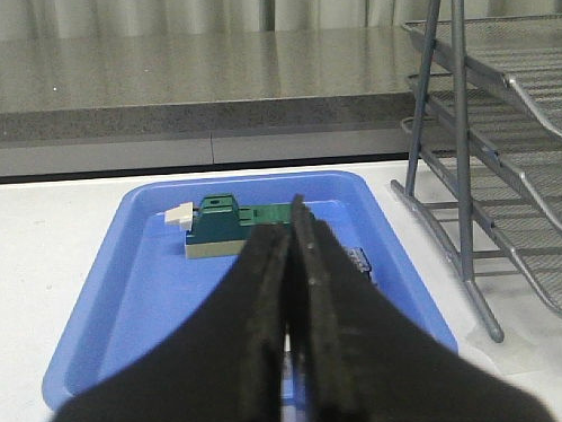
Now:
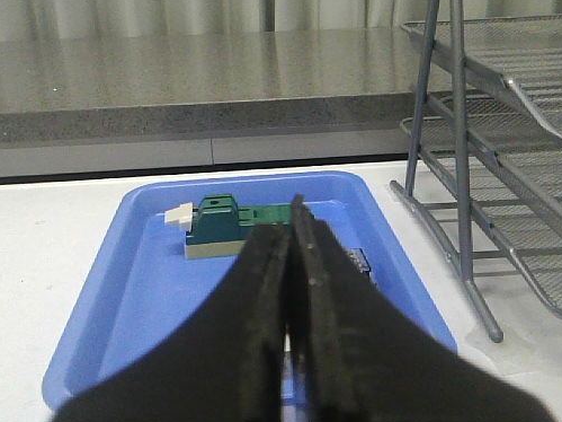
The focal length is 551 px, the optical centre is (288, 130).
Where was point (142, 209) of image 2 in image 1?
[142, 208]
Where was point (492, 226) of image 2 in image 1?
[493, 225]
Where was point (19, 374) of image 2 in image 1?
[19, 373]
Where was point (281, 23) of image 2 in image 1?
[281, 22]
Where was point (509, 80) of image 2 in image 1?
[511, 79]
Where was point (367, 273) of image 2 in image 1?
[368, 273]
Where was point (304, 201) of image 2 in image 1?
[304, 201]
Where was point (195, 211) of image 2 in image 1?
[195, 211]
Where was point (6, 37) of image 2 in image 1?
[6, 36]
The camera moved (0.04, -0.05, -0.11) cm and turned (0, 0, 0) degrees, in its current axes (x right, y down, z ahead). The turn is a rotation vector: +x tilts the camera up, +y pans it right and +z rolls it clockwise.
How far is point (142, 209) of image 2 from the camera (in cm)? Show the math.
Match in image 1: (142, 208)
Lens distortion: small
Corrected for the turn = (142, 208) rotated by (0, 0, 0) degrees = (142, 208)
Disparity in y = 208 − 209 = -1 px, too small to triangulate
Depth ≈ 59.6 cm
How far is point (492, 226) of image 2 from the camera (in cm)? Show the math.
Match in image 1: (493, 225)
Lens distortion: small
Corrected for the turn = (493, 225) rotated by (0, 0, 0) degrees = (493, 225)
Disparity in x = 493 − 492 = 1 px, too small to triangulate
Depth ≈ 41.7 cm
